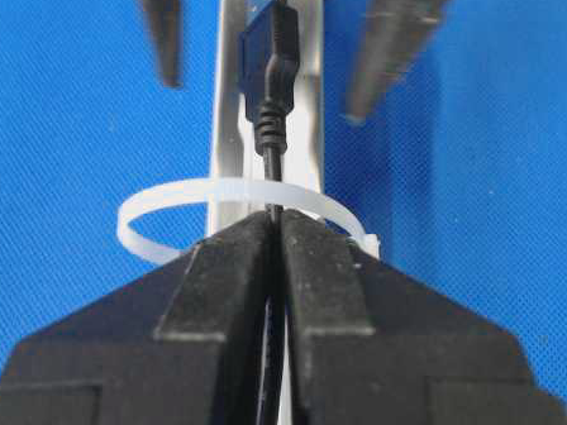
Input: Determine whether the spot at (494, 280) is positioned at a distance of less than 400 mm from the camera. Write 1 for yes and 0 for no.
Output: 1
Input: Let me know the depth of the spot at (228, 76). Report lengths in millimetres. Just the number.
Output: 231
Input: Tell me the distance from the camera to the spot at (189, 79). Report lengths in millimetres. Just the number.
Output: 258
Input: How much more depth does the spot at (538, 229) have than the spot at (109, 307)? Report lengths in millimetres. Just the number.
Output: 147
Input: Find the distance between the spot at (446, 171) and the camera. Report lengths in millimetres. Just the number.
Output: 249
